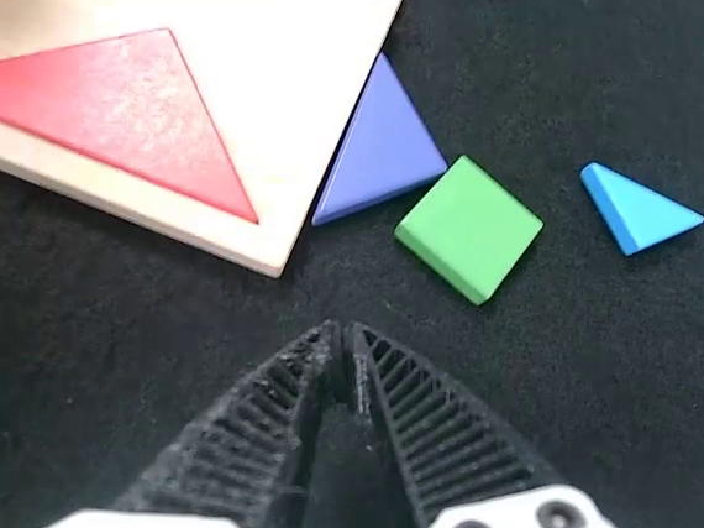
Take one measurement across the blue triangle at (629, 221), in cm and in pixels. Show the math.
Actual size ~ 2.4 cm
Edges: (617, 245), (647, 187)
Apparent size = sqrt((647 - 617)**2 + (245 - 187)**2) = 65 px
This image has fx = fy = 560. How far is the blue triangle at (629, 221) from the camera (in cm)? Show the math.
Depth = focal length * actual size / apparent size = 560 * 2.4 / 65 = 20.7 cm
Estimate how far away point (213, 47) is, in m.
0.18
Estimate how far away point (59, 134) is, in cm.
15.5
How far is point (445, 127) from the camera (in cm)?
19.5
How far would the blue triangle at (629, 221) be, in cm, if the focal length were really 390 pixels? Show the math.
Depth = focal length * actual size / apparent size = 390 * 2.4 / 65 = 14.4 cm
